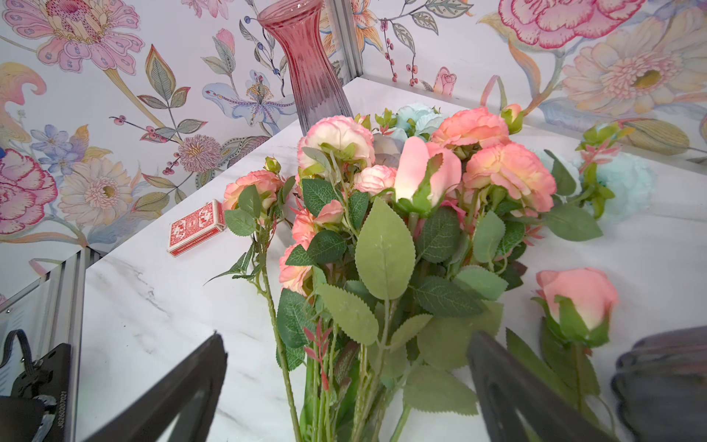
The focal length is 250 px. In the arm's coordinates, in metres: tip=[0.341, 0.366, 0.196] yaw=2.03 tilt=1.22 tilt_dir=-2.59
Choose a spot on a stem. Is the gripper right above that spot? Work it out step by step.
Stem: pixel (406, 407)
Going straight down, the gripper lands at: (388, 404)
Error right in the picture ≈ 0.012 m
Error up in the picture ≈ 0.000 m
Picture right, in the arm's axes = (cos(yaw), sin(yaw)) = (cos(2.03), sin(2.03)) = (-0.443, 0.896)
Picture up, in the arm's axes = (-sin(yaw), cos(yaw)) = (-0.896, -0.443)
Move = error right * picture right + error up * picture up = 0.012 * (-0.443, 0.896) + 0.000 * (-0.896, -0.443) = (-0.005, 0.011) m
New position = tip + move = (0.341, 0.366) + (-0.005, 0.011) = (0.336, 0.377) m
Length of the move = sqrt((-0.005)^2 + 0.011^2) = 0.012 m
Lined up (within 0.02 m)? 0.012 < 0.02, so yes
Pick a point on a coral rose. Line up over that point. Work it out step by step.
Coral rose: pixel (472, 126)
Going straight down, the gripper lands at: (388, 404)
Error right in the picture ≈ 0.112 m
Error up in the picture ≈ 0.191 m
Picture right, in the arm's axes = (cos(yaw), sin(yaw)) = (cos(2.03), sin(2.03)) = (-0.443, 0.896)
Picture up, in the arm's axes = (-sin(yaw), cos(yaw)) = (-0.896, -0.443)
Move = error right * picture right + error up * picture up = 0.112 * (-0.443, 0.896) + 0.191 * (-0.896, -0.443) = (-0.221, 0.016) m
New position = tip + move = (0.341, 0.366) + (-0.221, 0.016) = (0.120, 0.382) m
Length of the move = sqrt((-0.221)^2 + 0.016^2) = 0.222 m
Already lined up (within 0.02 m)? 0.222 >= 0.02, so no
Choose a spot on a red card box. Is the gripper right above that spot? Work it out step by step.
Red card box: pixel (192, 229)
Going straight down, the gripper lands at: (388, 404)
Error right in the picture ≈ -0.311 m
Error up in the picture ≈ 0.239 m
Picture right, in the arm's axes = (cos(yaw), sin(yaw)) = (cos(2.03), sin(2.03)) = (-0.443, 0.896)
Picture up, in the arm's axes = (-sin(yaw), cos(yaw)) = (-0.896, -0.443)
Move = error right * picture right + error up * picture up = -0.311 * (-0.443, 0.896) + 0.239 * (-0.896, -0.443) = (-0.076, -0.385) m
New position = tip + move = (0.341, 0.366) + (-0.076, -0.385) = (0.265, -0.019) m
Length of the move = sqrt((-0.076)^2 + (-0.385)^2) = 0.392 m
Lined up (within 0.02 m)? 0.392 >= 0.02, so no
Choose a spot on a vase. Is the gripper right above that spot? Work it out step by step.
Vase: pixel (288, 19)
Going straight down, the gripper lands at: (388, 404)
Error right in the picture ≈ -0.067 m
Error up in the picture ≈ 0.362 m
Picture right, in the arm's axes = (cos(yaw), sin(yaw)) = (cos(2.03), sin(2.03)) = (-0.443, 0.896)
Picture up, in the arm's axes = (-sin(yaw), cos(yaw)) = (-0.896, -0.443)
Move = error right * picture right + error up * picture up = -0.067 * (-0.443, 0.896) + 0.362 * (-0.896, -0.443) = (-0.295, -0.220) m
New position = tip + move = (0.341, 0.366) + (-0.295, -0.220) = (0.046, 0.146) m
Length of the move = sqrt((-0.295)^2 + (-0.220)^2) = 0.368 m
Lined up (within 0.02 m)? 0.368 >= 0.02, so no
